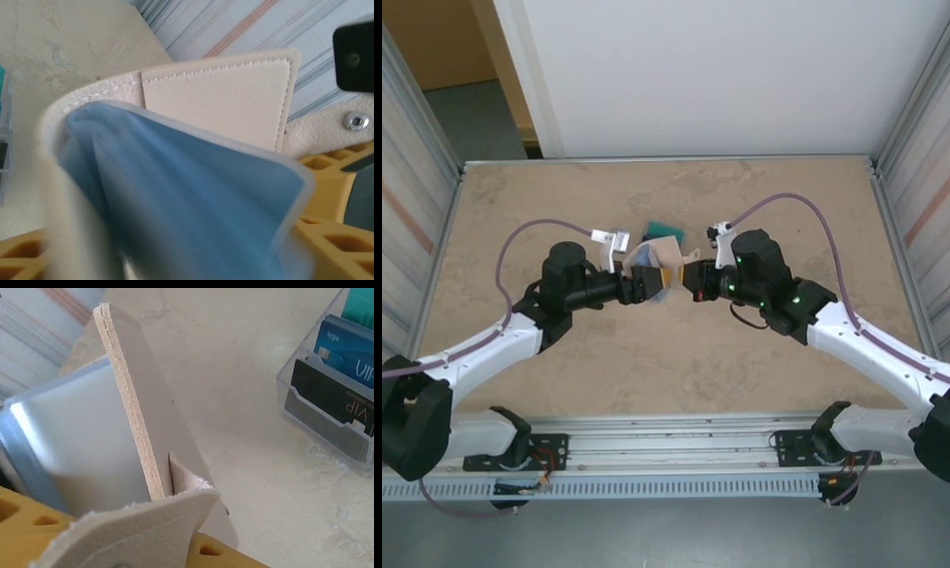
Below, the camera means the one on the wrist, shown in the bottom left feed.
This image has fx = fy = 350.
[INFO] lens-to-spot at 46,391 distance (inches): 4.8
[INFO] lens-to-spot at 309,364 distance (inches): 11.8
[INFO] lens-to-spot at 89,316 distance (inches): 29.0
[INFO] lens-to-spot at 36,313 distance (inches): 26.0
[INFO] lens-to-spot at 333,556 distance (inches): 10.8
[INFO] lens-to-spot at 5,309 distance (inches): 24.5
